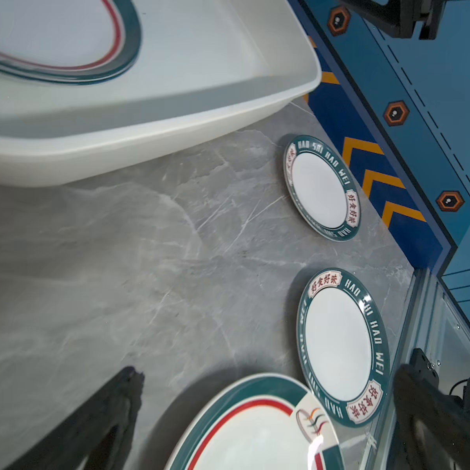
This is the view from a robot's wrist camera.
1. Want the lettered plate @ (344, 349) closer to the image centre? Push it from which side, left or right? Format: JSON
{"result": "right"}
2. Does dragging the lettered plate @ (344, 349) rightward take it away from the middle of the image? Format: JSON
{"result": "yes"}
